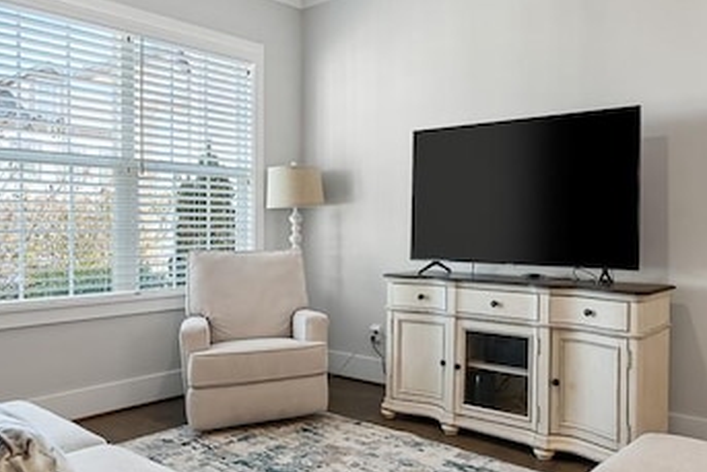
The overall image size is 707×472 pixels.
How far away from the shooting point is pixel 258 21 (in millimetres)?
4590

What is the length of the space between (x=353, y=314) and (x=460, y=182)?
143cm

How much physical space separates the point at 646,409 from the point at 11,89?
11.6 ft

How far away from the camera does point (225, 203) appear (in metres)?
4.53

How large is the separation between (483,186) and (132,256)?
84.9 inches

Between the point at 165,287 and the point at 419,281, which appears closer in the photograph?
the point at 419,281

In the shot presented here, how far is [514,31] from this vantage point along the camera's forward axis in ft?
11.5

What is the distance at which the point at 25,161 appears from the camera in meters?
3.63

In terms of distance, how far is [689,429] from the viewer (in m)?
2.83

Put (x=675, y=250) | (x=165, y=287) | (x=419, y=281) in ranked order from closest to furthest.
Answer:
(x=675, y=250) → (x=419, y=281) → (x=165, y=287)

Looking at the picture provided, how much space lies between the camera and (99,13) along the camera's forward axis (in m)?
3.85

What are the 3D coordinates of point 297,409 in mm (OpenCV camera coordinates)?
(-278, 931, 3484)

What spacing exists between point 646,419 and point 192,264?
261cm

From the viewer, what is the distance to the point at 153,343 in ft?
13.5

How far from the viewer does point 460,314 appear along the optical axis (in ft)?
10.7

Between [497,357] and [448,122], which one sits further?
[448,122]

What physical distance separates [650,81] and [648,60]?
0.10 metres

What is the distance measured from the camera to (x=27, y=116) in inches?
143

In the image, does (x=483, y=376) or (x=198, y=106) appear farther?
(x=198, y=106)

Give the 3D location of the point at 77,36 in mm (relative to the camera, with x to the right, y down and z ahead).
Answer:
(-1509, -1118, 3807)

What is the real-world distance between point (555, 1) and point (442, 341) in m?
1.94

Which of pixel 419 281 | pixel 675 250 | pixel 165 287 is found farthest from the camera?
pixel 165 287

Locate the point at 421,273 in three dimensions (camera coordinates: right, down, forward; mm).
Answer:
(396, 209, 3539)
